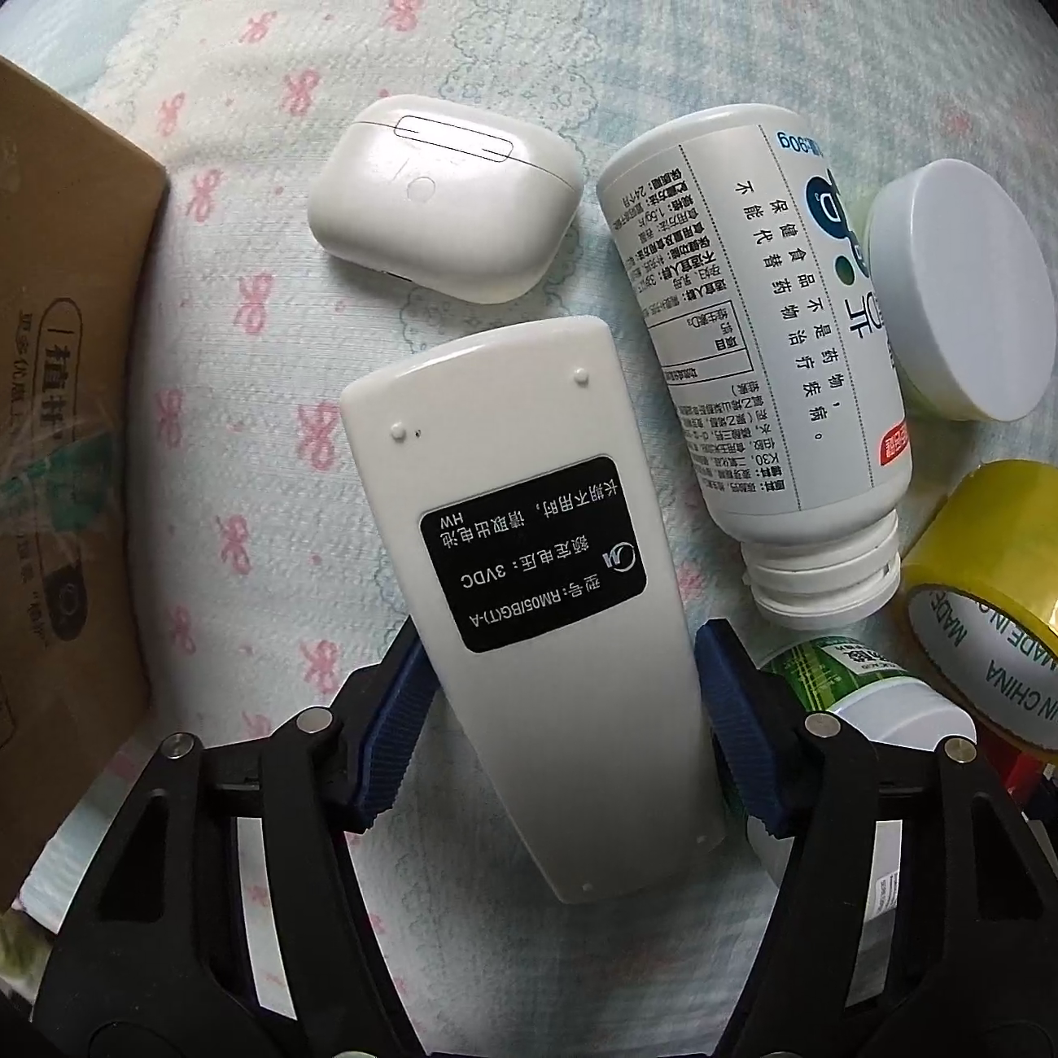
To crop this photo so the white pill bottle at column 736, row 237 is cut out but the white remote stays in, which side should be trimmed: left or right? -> right
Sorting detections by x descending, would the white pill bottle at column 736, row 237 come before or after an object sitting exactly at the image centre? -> before
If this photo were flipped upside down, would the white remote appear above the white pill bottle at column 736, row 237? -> yes
